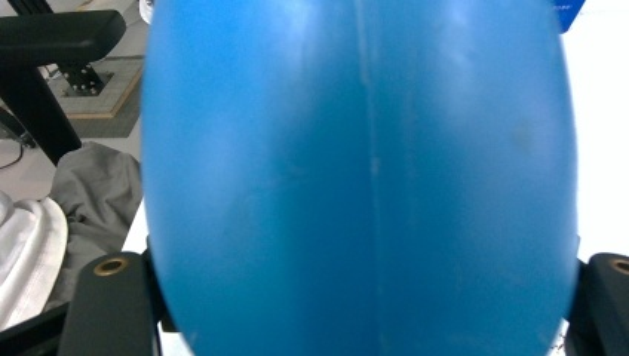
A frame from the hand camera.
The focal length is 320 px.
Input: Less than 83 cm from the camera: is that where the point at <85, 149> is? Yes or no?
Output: Yes
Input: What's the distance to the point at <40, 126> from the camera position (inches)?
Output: Approximately 16.9 in
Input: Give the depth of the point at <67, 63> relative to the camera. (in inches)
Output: Approximately 13.7 in
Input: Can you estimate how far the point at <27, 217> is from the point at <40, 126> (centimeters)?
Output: Approximately 16.5 cm
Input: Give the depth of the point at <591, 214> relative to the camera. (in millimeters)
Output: Approximately 201 mm
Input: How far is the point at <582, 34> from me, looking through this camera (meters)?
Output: Approximately 0.333 m
